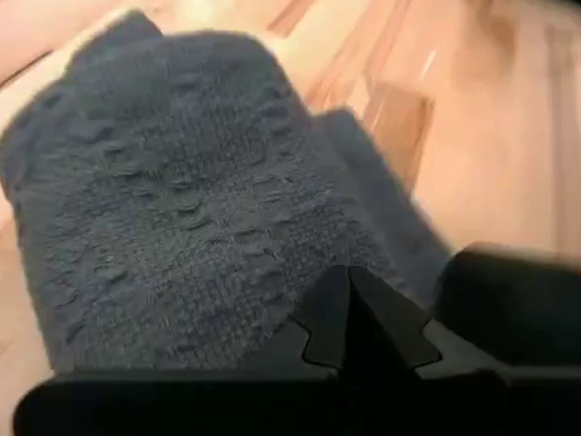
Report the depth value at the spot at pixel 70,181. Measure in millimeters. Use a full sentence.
The camera is separated from the spot at pixel 70,181 by 128 millimeters.
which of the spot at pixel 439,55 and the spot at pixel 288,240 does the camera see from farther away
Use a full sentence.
Between the spot at pixel 288,240 and the spot at pixel 439,55, the one that lies farther from the camera is the spot at pixel 439,55.
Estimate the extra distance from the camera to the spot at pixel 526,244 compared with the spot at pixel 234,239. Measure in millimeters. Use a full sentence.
The distance from the camera to the spot at pixel 526,244 exceeds that to the spot at pixel 234,239 by 49 millimeters.
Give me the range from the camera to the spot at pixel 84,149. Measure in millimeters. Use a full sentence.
In camera coordinates, the spot at pixel 84,149 has a depth of 133 millimeters.
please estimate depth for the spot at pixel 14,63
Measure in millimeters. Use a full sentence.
The camera sees the spot at pixel 14,63 at a depth of 183 millimeters.
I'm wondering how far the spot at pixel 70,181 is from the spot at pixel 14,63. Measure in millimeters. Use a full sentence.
Measured point to point, the spot at pixel 14,63 and the spot at pixel 70,181 are 96 millimeters apart.
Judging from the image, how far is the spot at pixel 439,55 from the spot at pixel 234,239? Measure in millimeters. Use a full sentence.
A string stretched from the spot at pixel 439,55 to the spot at pixel 234,239 would measure 192 millimeters.
